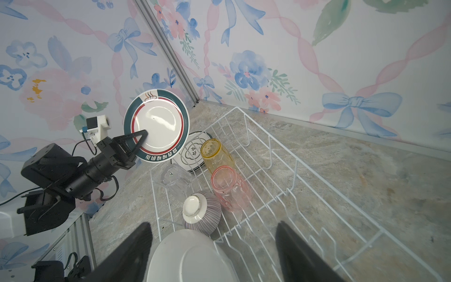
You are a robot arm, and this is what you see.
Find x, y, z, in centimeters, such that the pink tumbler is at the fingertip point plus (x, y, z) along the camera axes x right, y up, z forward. (3.8, -4.3, 24.5)
